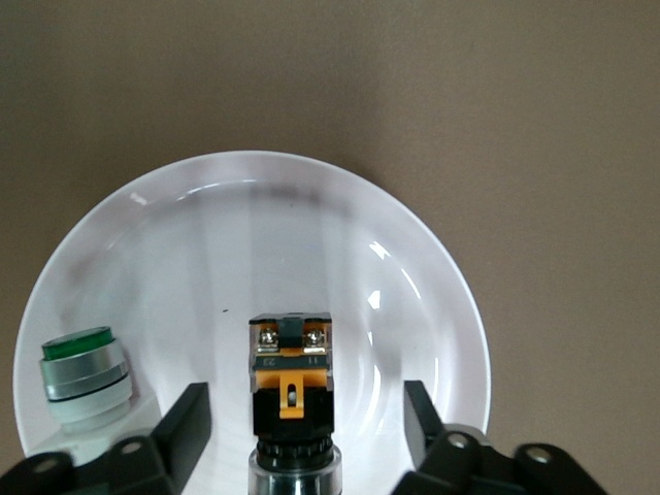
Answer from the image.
> What's the lateral misalignment of the pink plate at 411,310 relative to the jaws? Use cm. A rough figure will do. Answer in JSON. Positive means right.
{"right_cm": 4}
> Sideways and up-down adjustment to point the claw at the orange switch at 292,383? Use cm. A rough figure will do. Answer in JSON. Positive means right and down.
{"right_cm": 0, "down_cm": -2}
> What is the depth value of the orange switch at 292,383? Use cm. A rough figure will do. Answer in JSON.
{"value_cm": 13}
> please estimate depth for the pink plate at 411,310
Use cm. A rough figure will do. Answer in JSON.
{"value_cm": 16}
> Where is the pink plate at 411,310 vertically relative to where my hand is pointing, in the wrist camera image? Use cm. A rough figure will do. Answer in JSON. Count down as positive.
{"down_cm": -3}
